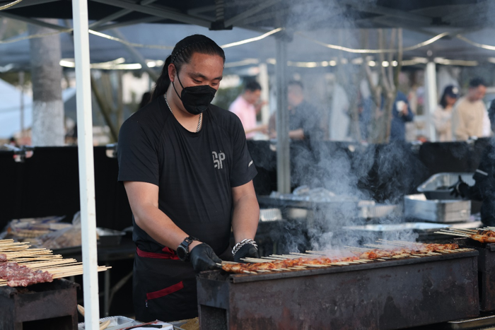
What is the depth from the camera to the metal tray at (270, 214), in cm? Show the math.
Edges: (259, 215), (281, 214)
True size across the line of sight ~ 19.5 cm
Size in the image = sqrt((281 - 259)**2 + (215 - 214)**2) = 22 px
Focal length ~ 580 px
Distance from the camera = focal length * true size / size in the image = 580 * 19.5 / 22 = 514.1 cm
